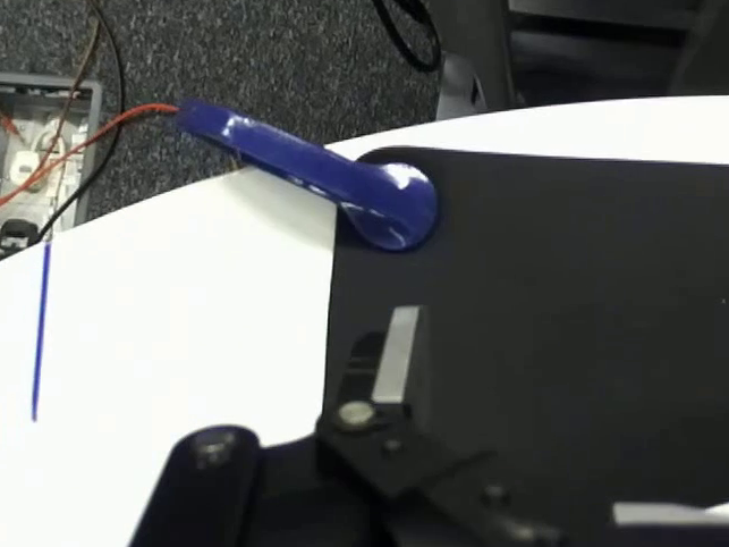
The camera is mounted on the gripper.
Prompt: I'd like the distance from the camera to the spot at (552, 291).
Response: The spot at (552, 291) sits about 26.0 centimeters away.

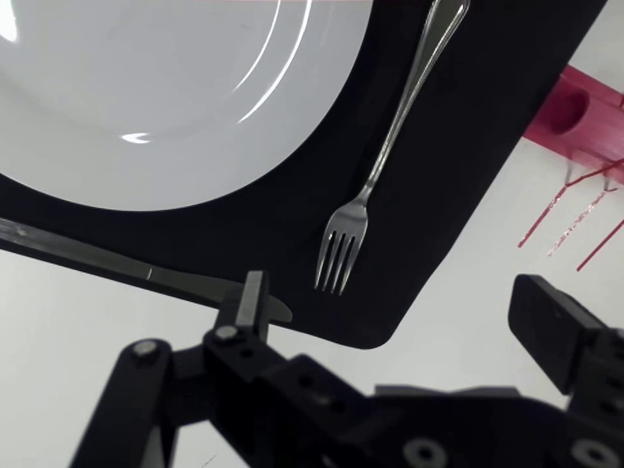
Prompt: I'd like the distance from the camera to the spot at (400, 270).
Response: The spot at (400, 270) sits about 31.1 centimeters away.

